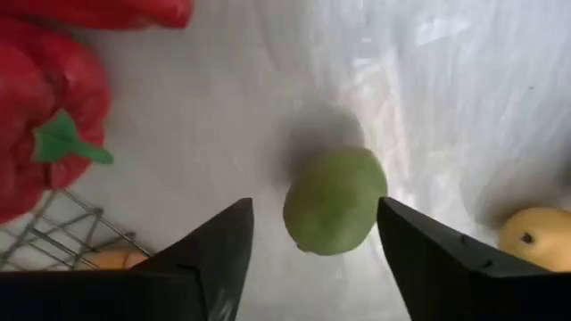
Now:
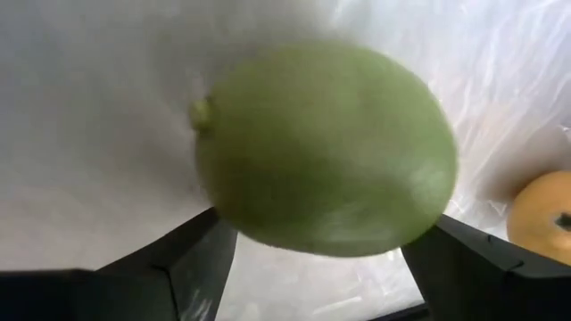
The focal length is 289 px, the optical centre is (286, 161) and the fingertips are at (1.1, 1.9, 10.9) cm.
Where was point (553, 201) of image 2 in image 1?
[524, 224]
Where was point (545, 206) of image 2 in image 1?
[518, 229]
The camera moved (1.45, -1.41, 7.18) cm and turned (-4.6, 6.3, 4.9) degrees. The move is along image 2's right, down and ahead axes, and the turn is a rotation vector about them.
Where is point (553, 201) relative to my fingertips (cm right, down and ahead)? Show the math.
Match in image 1: (524, 224)
Lens distortion: small
With the camera's turn undone = (524, 224) rotated by (4.6, -6.3, -4.9) degrees = (476, 179)
Parallax in x = 476 − 553 = -77 px
Pixels from centre = 476 − 286 = 190 px
Depth = (focal length × move right − pixels from centre × move ahead) ÷ parallax = (289 × 1.45 − 190 × 7.18) ÷ (-77) = (419.05 − 1364.2) ÷ (-77) = -945.15 ÷ (-77) = 12.3 cm
Right of the camera = (x − centre x) × depth ÷ focal length = (553 − 286) × 12.3 ÷ 289 = 11.4 cm
Down from the camera = (y − centre y) × depth ÷ focal length = (201 − 161) × 12.3 ÷ 289 = 1.7 cm
From the fingertips = (right, down, depth) − fingertips = (11.4, 1.7, 12.3) − (1.1, 1.9, 10.9) = (10.3, -0.2, 1.4) cm
If I closed now, would that point be between the fingertips? no
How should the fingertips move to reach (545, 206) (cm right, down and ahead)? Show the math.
Match in image 1: (518, 229)
Lens distortion: small
With the camera's turn undone = (518, 229) rotated by (4.6, -6.3, -4.9) degrees = (471, 184)
Parallax in x = 471 − 545 = -74 px
Pixels from centre = 471 − 286 = 185 px
Depth = (focal length × move right − pixels from centre × move ahead) ÷ parallax = (289 × 1.45 − 185 × 7.18) ÷ (-74) = (419.05 − 1328.3) ÷ (-74) = -909.25 ÷ (-74) = 12.3 cm
Right of the camera ≈ 11.2 cm
Down from the camera ≈ 1.9 cm
From the fingertips = (right, down, depth) − fingertips = (11.2, 1.9, 12.3) − (1.1, 1.9, 10.9) = (10.1, 0.0, 1.4) cm
If I closed now, would that point be between the fingertips? no
